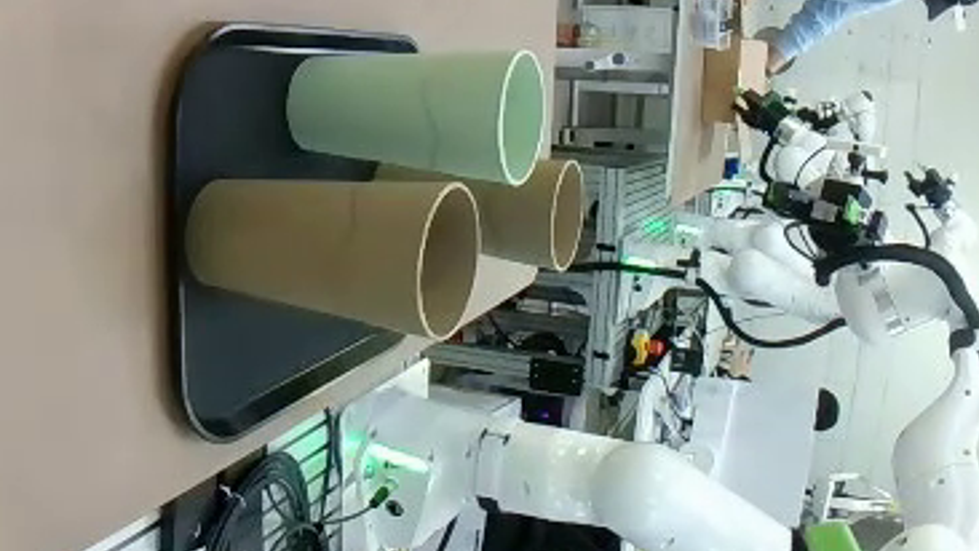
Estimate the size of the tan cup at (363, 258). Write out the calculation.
True size ≈ 17.0 cm
Opposite edges: (188, 258), (477, 258)
Apparent size = 477 − 188 = 289 px
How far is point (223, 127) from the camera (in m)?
0.580
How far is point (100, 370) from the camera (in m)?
0.505
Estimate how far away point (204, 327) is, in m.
0.588
